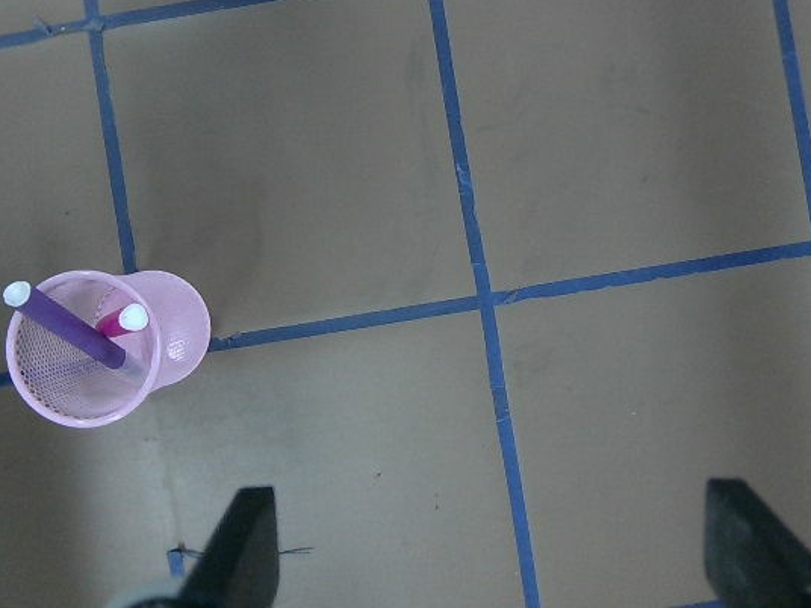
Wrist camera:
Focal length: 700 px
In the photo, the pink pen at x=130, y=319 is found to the left of the gripper.
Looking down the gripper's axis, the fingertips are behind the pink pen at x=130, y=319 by 224 millimeters.
